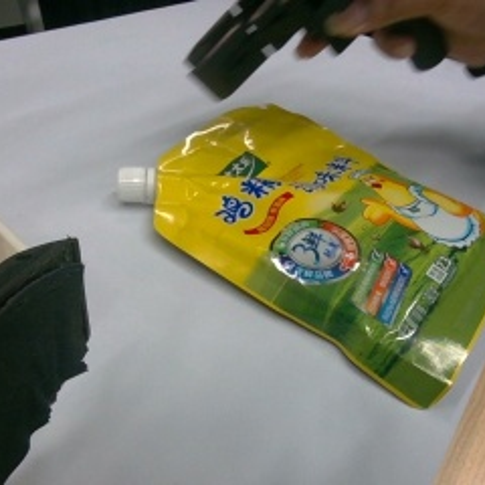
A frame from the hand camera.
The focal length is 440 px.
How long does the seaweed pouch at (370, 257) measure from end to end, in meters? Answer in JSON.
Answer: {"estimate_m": 0.189}
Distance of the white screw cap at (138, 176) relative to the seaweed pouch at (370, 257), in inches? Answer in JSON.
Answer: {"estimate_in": 5.2}
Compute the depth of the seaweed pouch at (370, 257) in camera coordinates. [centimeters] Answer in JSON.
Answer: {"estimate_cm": 20.4}
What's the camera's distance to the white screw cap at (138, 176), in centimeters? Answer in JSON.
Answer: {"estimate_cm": 24.3}
